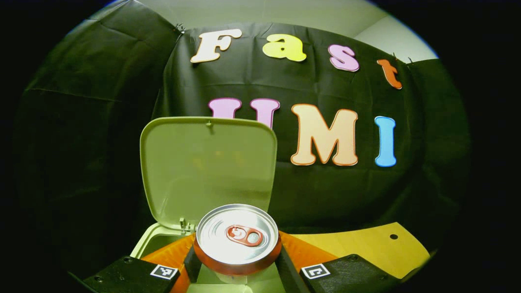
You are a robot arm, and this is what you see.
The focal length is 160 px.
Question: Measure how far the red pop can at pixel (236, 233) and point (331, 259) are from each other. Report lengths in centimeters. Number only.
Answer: 7.2

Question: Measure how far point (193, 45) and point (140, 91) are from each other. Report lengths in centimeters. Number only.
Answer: 45.5

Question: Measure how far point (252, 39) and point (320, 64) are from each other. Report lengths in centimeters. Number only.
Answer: 38.3

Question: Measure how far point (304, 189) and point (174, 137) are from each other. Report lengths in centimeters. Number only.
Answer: 61.8

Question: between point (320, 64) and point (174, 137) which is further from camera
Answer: point (320, 64)

